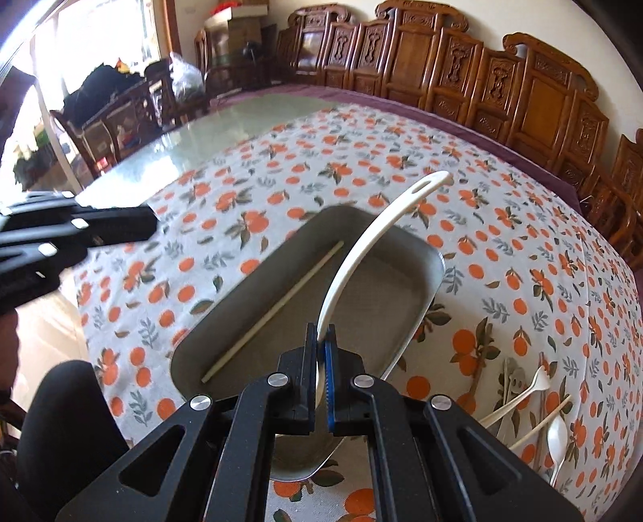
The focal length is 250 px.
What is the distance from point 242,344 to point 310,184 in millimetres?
242

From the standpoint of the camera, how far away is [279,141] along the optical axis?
1.447 feet

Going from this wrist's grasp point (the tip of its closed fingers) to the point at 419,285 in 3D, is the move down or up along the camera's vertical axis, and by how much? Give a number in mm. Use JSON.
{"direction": "up", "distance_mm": 22}

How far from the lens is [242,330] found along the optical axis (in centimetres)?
19.9

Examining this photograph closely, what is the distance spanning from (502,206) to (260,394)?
432mm

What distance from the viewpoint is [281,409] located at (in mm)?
70

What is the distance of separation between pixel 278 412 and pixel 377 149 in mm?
450

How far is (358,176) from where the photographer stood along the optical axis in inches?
13.81

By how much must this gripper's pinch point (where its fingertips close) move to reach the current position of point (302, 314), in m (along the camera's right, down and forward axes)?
(-0.017, 0.002, 0.088)

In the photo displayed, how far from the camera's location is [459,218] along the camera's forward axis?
29.5 cm

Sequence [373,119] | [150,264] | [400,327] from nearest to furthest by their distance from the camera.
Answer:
1. [400,327]
2. [150,264]
3. [373,119]

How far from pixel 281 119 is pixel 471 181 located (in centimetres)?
46.3

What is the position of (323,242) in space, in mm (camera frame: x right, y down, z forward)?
(3, -28, 245)

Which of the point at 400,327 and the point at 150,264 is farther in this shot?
the point at 150,264

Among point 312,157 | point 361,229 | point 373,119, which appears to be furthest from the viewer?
point 373,119

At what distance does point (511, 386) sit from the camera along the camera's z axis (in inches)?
6.33

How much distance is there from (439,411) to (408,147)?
484mm

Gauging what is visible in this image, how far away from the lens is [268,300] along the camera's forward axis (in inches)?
8.39

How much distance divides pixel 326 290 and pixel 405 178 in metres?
0.237

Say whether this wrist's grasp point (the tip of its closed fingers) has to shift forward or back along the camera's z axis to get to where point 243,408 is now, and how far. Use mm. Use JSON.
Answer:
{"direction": "back", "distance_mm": 66}

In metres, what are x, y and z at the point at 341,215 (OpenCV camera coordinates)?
(0.020, -0.053, 0.230)

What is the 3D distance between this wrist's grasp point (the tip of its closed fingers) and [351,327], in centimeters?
8.5

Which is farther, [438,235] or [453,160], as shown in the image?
[453,160]

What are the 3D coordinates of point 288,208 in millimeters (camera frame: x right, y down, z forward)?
(-40, -79, 307)

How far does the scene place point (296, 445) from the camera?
152 millimetres

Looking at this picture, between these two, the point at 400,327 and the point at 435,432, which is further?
the point at 400,327

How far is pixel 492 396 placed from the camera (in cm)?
16.0
